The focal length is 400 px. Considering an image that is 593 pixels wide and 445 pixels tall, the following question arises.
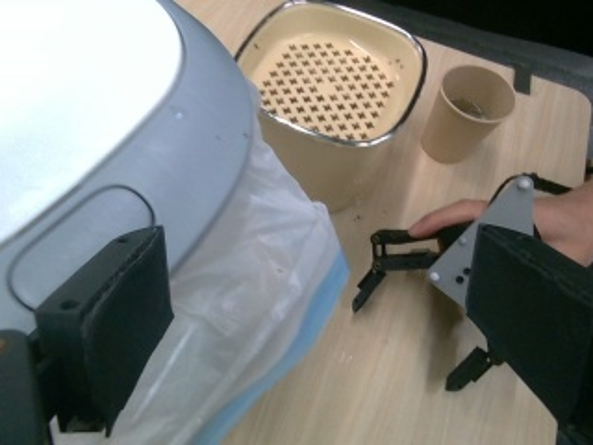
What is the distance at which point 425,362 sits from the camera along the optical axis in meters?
0.347

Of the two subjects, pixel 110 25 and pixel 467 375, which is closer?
pixel 110 25

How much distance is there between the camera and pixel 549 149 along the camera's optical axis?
469 millimetres

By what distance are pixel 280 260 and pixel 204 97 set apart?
6.5cm

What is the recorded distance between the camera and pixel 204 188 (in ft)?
0.415

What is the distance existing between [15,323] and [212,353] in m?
0.063

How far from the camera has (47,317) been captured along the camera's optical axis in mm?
61

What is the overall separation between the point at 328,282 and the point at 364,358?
192mm

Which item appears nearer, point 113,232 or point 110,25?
point 113,232

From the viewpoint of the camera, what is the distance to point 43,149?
10.6 cm

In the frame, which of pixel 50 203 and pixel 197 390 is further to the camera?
pixel 197 390

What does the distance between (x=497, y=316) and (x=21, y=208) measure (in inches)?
4.45

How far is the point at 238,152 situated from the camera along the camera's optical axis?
0.136m

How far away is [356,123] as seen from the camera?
1.077 feet

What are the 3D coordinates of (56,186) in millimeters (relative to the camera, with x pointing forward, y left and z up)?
(98, 60, 9)

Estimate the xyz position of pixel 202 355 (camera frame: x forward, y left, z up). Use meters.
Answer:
(0.133, 0.031, -0.044)

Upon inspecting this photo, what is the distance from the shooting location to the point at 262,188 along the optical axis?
0.491 ft
